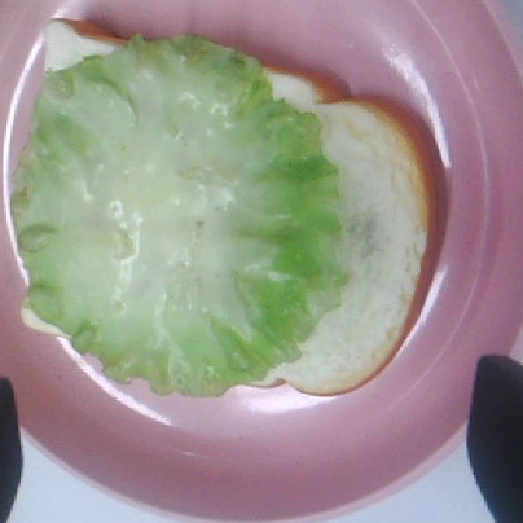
Before grasping the plate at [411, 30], what lateral and vertical alignment move is needed (inches)? Use signs: + is right and up.
(2.2, 2.5)
Suppose you drive the end effector forward by 3 in. Would you still come up short of the plate? Yes or no?
yes
